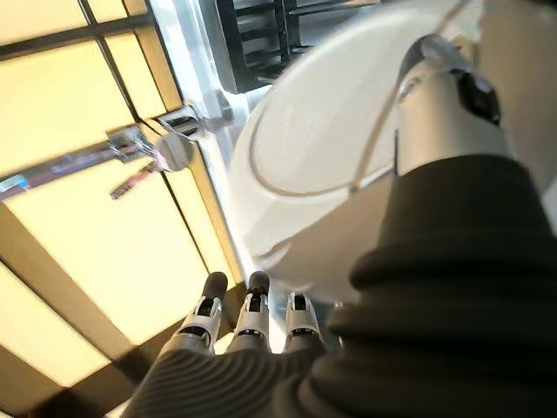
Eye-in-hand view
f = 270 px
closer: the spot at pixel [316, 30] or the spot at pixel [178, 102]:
The spot at pixel [316, 30].
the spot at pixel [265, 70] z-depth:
27.0 cm.
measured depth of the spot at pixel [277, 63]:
27.3 cm.
